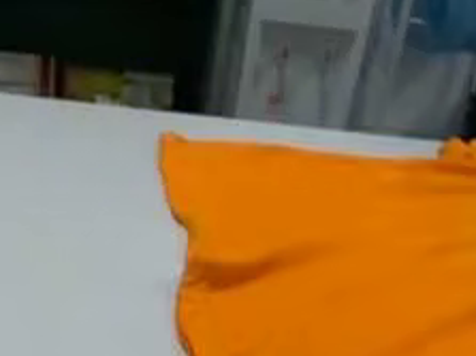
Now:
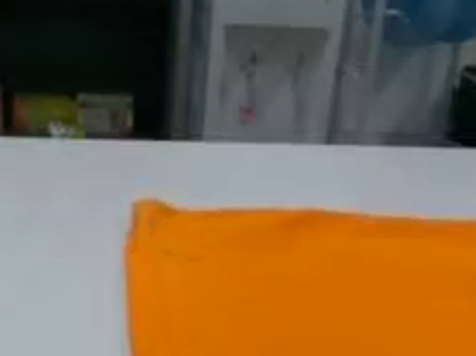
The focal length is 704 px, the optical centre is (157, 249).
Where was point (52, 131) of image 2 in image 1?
[99, 102]
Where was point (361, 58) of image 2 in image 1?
[386, 60]
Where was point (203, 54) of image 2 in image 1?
[240, 45]
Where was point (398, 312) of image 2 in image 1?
[344, 237]
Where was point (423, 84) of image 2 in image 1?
[442, 88]
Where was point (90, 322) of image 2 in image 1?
[142, 223]
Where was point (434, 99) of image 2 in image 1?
[451, 103]
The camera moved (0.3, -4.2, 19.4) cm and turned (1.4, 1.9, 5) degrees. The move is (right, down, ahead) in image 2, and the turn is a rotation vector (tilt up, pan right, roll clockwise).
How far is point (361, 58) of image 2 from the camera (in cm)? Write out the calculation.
Match in image 1: (386, 60)
Lens distortion: small
With the camera's turn undone = (386, 60) rotated by (-1.4, -1.9, -5) degrees = (343, 62)
Disparity in x = 343 - 361 = -18 px
Pixels from centre = 343 - 157 = 186 px
Depth = (focal length * move right - pixels from centre * move ahead) / disparity = (704 * 0.3 - 186 * 19.4) / (-18) = (211.2 - 3608.4) / (-18) = -3397.2 / (-18) = 188.7 cm
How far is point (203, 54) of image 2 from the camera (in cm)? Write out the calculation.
Match in image 1: (240, 45)
Lens distortion: small
With the camera's turn undone = (240, 45) rotated by (-1.4, -1.9, -5) degrees = (199, 59)
Disparity in y = 59 - 54 = 5 px, too small to triangulate
Depth ~ 161.7 cm
